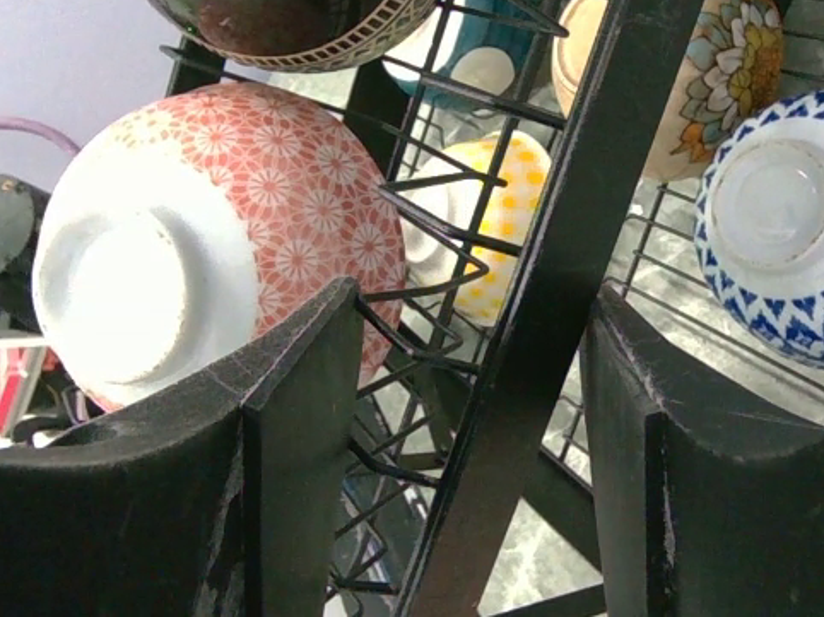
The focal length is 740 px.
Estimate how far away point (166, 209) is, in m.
0.19
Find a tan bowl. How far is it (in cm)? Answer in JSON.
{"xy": [725, 86], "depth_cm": 32.3}
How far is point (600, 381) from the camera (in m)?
0.11
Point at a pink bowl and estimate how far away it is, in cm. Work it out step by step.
Position in the image: (217, 205)
Edges: (35, 298), (368, 156)
Size in the image = sqrt((368 - 35)**2 + (298 - 156)**2) = 362 px
Real size ~ 9.5 cm
Distance = focal length * real size / size in the image = 740 * 9.5 / 362 = 19.4 cm
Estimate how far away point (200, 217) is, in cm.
18.7
